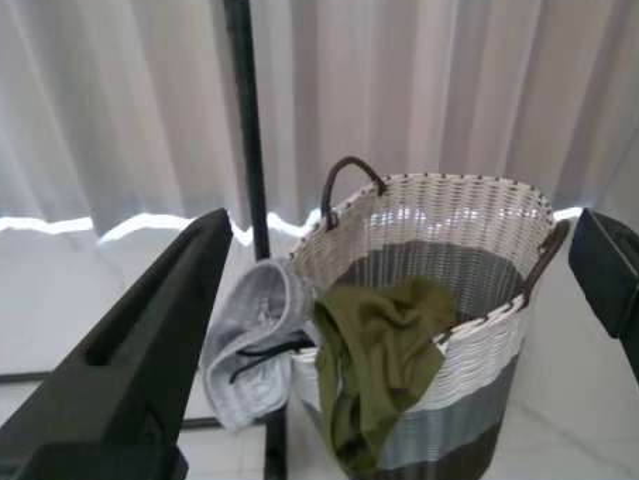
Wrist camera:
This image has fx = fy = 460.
> How far off is the spot at [505, 102] from whoever took this picture?
(A) 2ft (B) 8ft (C) 4ft
(C) 4ft
> Need depth of the spot at [48, 308] from the camera.
(A) 1ft (B) 2ft (C) 4ft
(C) 4ft
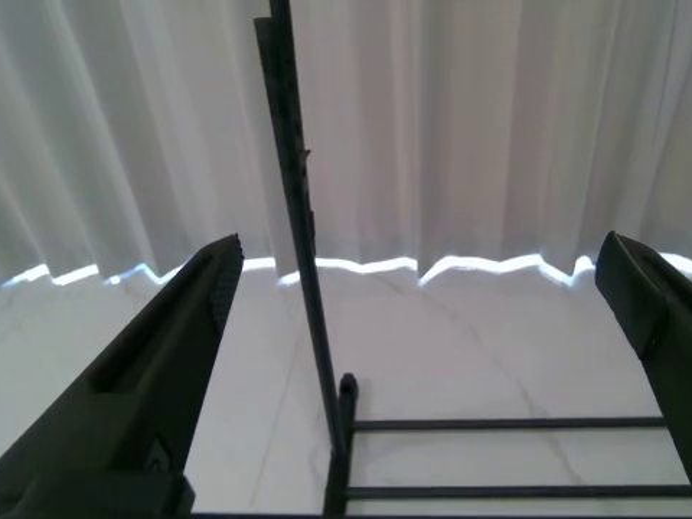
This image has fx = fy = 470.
> How far off is the spot at [551, 30] from whoever took this picture?
(A) 3ft (B) 9ft (C) 2ft (D) 6ft
(A) 3ft
> Need depth of the spot at [684, 84] from the camera.
(A) 3ft (B) 2ft
(A) 3ft
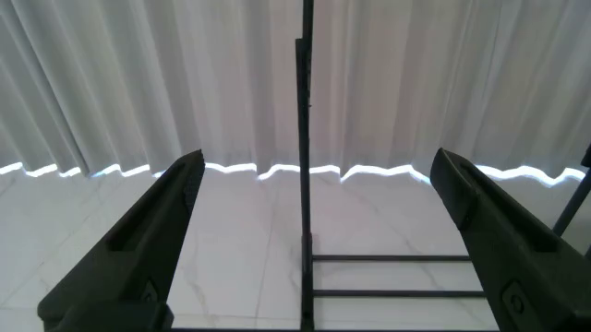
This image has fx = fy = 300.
> How far off is the spot at [366, 28] from whoever took this picture?
(A) 1ft (B) 2ft (C) 4ft (D) 7ft
(C) 4ft
> Need depth of the spot at [274, 167] from the camera.
(A) 3ft (B) 5ft
(B) 5ft
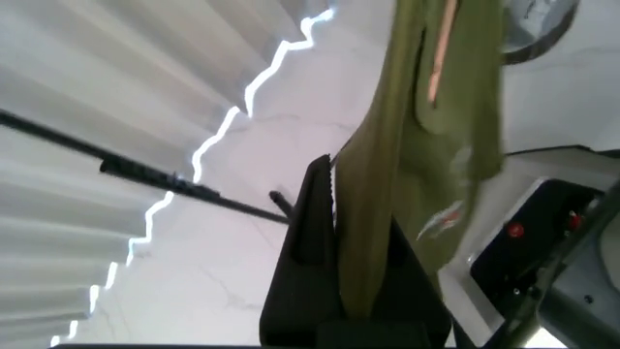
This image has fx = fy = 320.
> How far off is the spot at [145, 256] from whoever took this picture?
(A) 15ft (B) 5ft (C) 9ft (D) 26ft
(B) 5ft
> Need depth of the spot at [87, 230] from the camera.
(A) 2ft (B) 4ft
(B) 4ft
